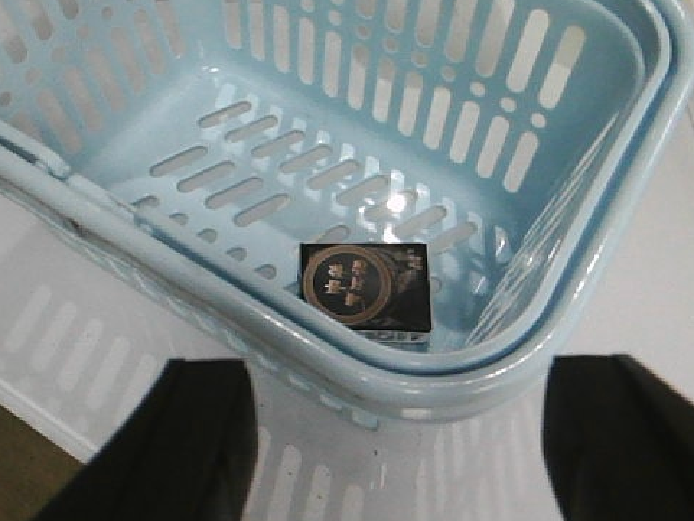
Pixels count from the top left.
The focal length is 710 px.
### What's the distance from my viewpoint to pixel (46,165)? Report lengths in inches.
10 in

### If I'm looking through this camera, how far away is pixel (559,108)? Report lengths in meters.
0.36 m

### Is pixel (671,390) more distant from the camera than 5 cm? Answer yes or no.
yes

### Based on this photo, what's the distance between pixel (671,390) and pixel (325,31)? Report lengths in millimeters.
362 mm

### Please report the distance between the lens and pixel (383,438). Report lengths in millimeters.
391 mm

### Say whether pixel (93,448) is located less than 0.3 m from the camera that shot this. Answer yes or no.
no

